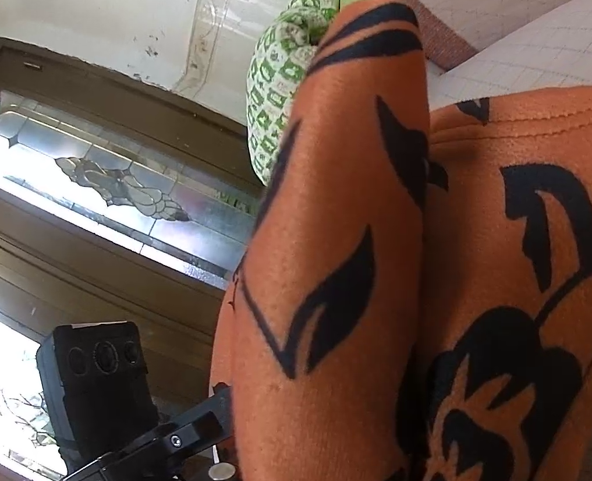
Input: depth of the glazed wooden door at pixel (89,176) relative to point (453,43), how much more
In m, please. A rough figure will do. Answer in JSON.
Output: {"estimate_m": 0.70}
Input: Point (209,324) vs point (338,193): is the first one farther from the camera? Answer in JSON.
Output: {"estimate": true}
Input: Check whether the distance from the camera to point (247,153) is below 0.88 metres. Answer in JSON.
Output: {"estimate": false}
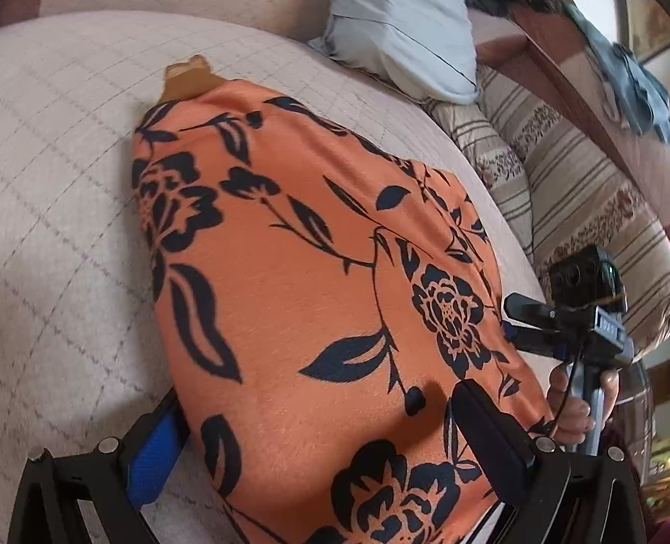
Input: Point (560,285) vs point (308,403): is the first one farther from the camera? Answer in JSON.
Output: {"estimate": true}
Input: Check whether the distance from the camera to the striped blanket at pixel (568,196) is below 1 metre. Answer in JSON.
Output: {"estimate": true}
